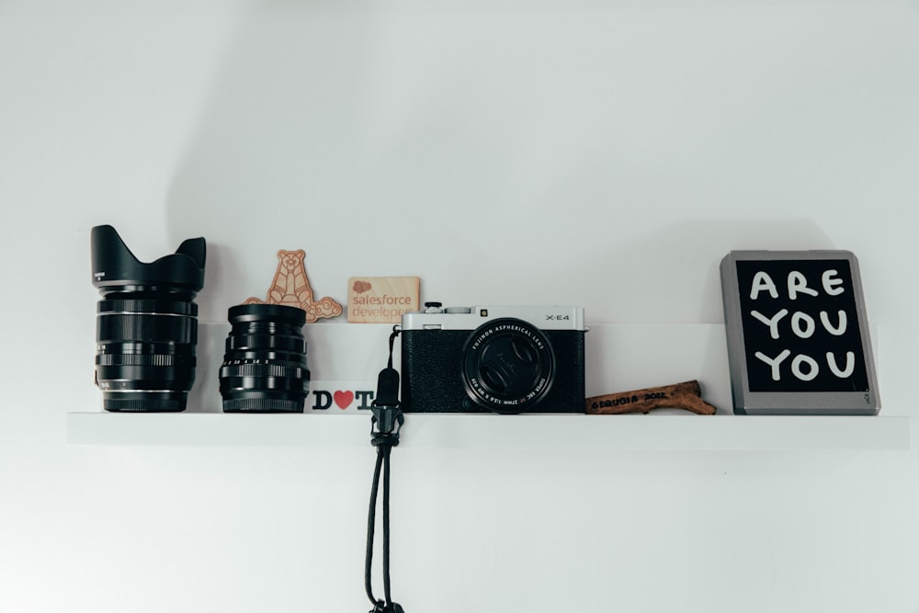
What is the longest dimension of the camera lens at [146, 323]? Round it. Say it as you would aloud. Twelve centimetres.
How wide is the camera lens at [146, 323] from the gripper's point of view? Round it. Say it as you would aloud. Seven centimetres.
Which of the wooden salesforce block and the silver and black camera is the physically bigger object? The silver and black camera.
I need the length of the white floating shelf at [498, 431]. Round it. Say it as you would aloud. Fifty-four centimetres.
